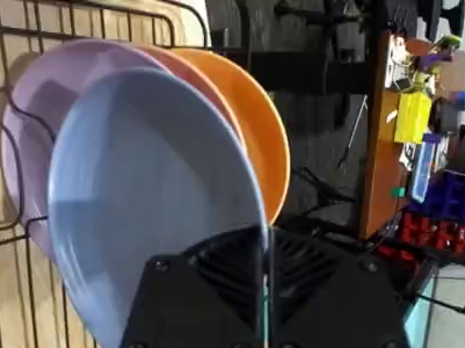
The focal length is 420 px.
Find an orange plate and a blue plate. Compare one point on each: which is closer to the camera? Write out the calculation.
Orange plate: pixel (255, 128), depth ≈ 33.9 cm
Blue plate: pixel (145, 198), depth ≈ 23.8 cm
Depths: 23.8 < 33.9
Answer: blue plate
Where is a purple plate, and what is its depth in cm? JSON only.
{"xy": [30, 128], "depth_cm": 30.9}
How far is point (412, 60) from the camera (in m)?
1.43
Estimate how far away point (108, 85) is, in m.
0.22
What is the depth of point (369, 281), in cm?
15.2
